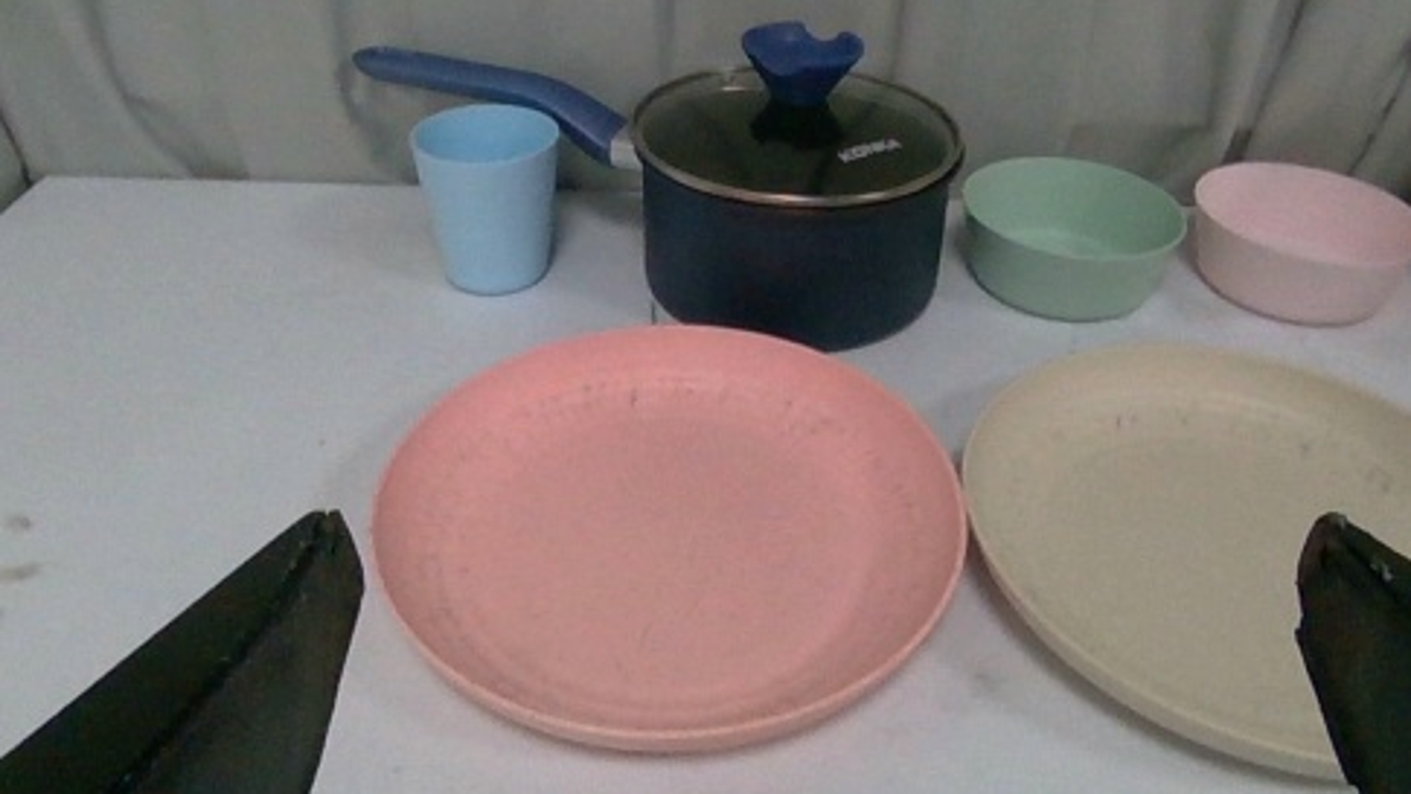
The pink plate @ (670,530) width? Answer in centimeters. roughly 21.7 cm
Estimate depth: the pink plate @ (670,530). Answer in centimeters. Approximately 46.4 cm.
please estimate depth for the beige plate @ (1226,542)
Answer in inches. Estimated at 18.2 in.
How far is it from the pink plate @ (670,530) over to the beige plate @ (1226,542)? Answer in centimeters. Straight line: 22.2 cm.
